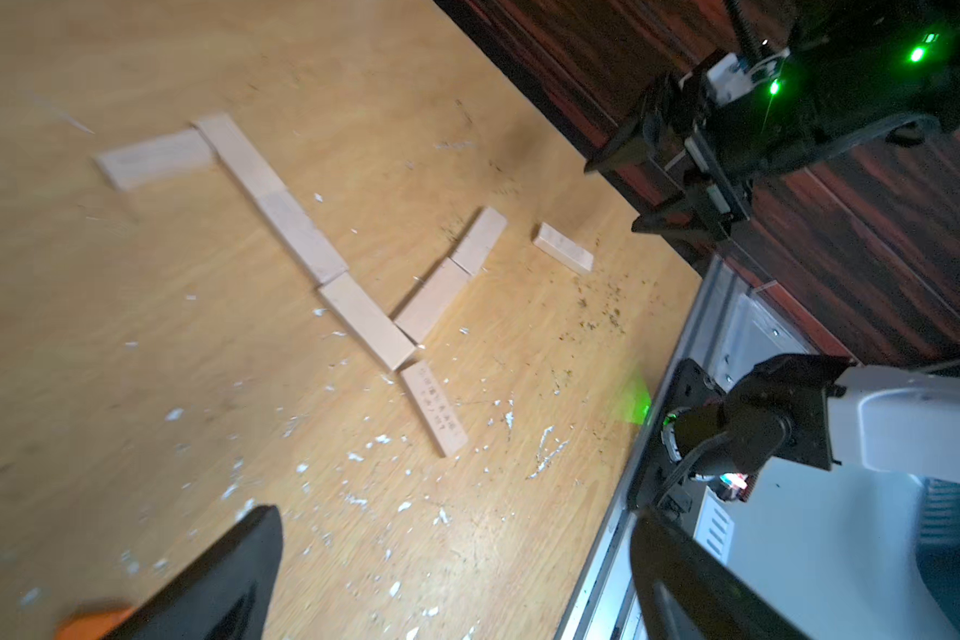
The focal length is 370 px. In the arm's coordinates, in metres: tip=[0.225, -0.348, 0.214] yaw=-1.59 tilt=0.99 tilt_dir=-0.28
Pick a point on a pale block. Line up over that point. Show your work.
Pale block: at (343, 292)
Spot straight below the gripper: (344, 519)
Offset right in the picture ≈ -0.023 m
Offset up in the picture ≈ 0.160 m
Picture right, in the arm's axes = (cos(yaw), sin(yaw)) = (cos(-1.59), sin(-1.59)) = (-0.019, -1.000)
Picture up, in the arm's axes = (-sin(yaw), cos(yaw)) = (1.000, -0.019)
Move = offset right · picture right + offset up · picture up = -0.023 · (-0.019, -1.000) + 0.160 · (1.000, -0.019) = (0.160, 0.020) m
Goal = tip + move = (0.225, -0.348) + (0.160, 0.020) = (0.385, -0.328) m
Distance to move = √(0.160² + 0.020²) = 0.161 m
Already lined up (within 0.02 m)? 0.161 ≥ 0.02, so no
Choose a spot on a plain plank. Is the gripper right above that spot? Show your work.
Plain plank: at (426, 306)
Spot straight below the gripper: (344, 519)
Offset right in the picture ≈ 0.052 m
Offset up in the picture ≈ 0.163 m
Picture right, in the arm's axes = (cos(yaw), sin(yaw)) = (cos(-1.59), sin(-1.59)) = (-0.019, -1.000)
Picture up, in the arm's axes = (-sin(yaw), cos(yaw)) = (1.000, -0.019)
Move = offset right · picture right + offset up · picture up = 0.052 · (-0.019, -1.000) + 0.163 · (1.000, -0.019) = (0.162, -0.055) m
Goal = tip + move = (0.225, -0.348) + (0.162, -0.055) = (0.387, -0.403) m
Distance to move = √(0.162² + (-0.055)²) = 0.171 m
Lined up (within 0.02 m)? 0.171 ≥ 0.02, so no
